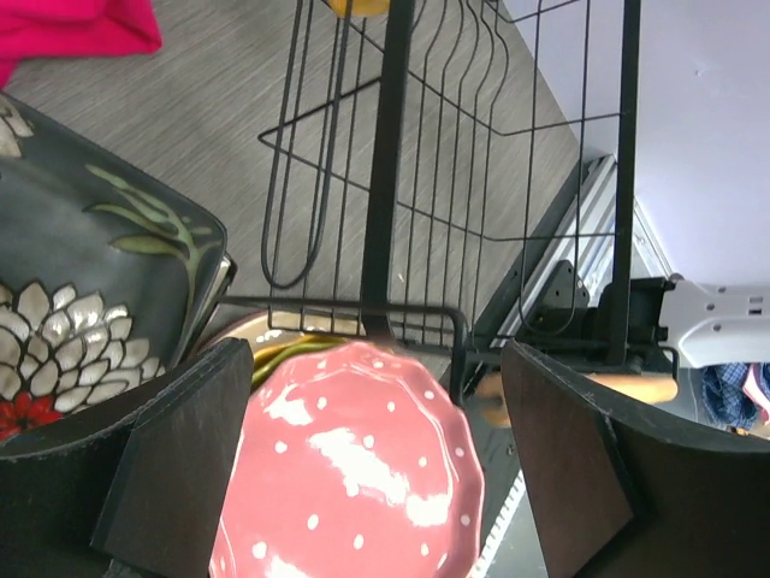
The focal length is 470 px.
With respect to the gripper tips, the lateral displacement of the round pink-edged plate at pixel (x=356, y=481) is 0.6 inches left.
